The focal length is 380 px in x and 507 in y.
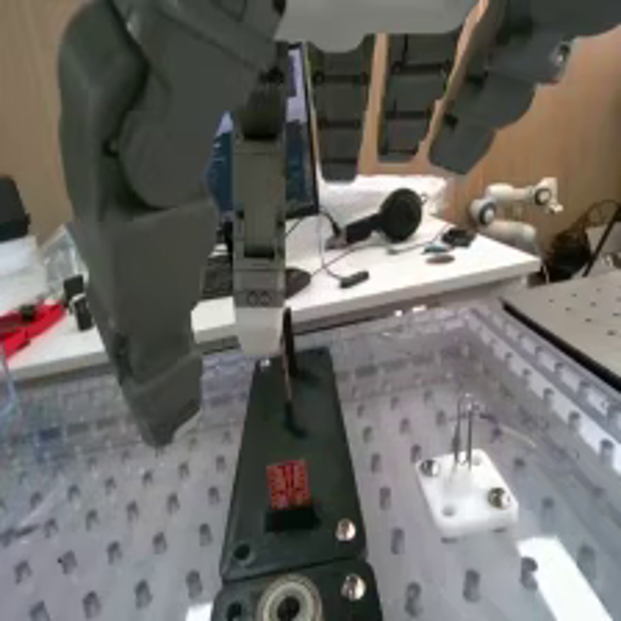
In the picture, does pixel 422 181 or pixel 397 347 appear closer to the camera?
pixel 397 347

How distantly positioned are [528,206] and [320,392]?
298.0 cm

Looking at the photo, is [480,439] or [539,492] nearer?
[539,492]

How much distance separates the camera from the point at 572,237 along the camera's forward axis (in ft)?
8.978

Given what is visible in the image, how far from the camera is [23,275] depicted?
1.177 meters

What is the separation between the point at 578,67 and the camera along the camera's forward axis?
2.565 m

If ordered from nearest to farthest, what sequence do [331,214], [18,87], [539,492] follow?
[539,492] < [331,214] < [18,87]

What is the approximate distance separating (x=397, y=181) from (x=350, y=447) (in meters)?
0.975

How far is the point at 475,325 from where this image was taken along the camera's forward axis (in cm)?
36.3

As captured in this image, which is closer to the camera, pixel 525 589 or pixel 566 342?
pixel 525 589

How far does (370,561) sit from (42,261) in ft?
3.817

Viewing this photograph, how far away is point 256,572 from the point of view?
0.170 meters

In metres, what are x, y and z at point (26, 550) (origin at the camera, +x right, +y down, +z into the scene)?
(-0.164, 0.103, 0.215)

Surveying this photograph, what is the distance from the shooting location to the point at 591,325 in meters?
0.327

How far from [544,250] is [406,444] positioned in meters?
3.113

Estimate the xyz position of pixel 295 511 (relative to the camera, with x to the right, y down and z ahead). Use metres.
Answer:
(-0.010, 0.076, 0.190)

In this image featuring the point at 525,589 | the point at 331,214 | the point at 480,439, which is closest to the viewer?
the point at 525,589

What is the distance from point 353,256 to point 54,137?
2635 mm

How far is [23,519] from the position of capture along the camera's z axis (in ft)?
0.777

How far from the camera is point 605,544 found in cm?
16.4

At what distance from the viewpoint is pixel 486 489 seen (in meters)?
0.189

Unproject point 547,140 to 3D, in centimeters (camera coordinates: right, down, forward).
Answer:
(164.1, -90.1, 265.4)

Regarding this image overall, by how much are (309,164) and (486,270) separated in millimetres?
489
